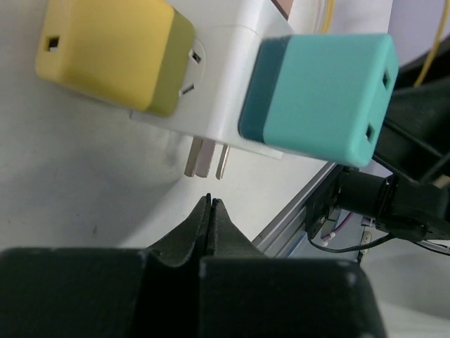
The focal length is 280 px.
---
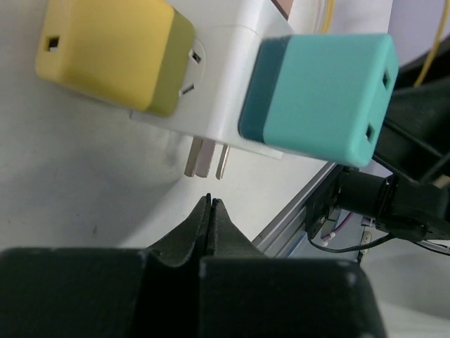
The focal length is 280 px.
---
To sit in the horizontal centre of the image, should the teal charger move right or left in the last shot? left
